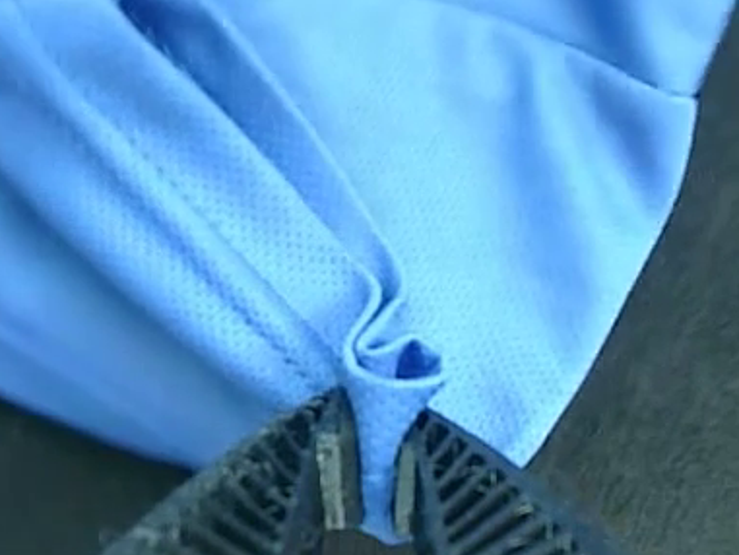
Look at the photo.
the blue shirt near column 276, row 117 depth from viewpoint:
14.5 cm
line length the blue shirt near column 276, row 117 to point column 0, row 208:
5.1 cm
distant one of point column 385, row 214, point column 578, row 552:
point column 385, row 214
point column 214, row 274 depth (from camera):
14.0 cm
lens-to-point column 0, row 208 distance:
15.4 cm
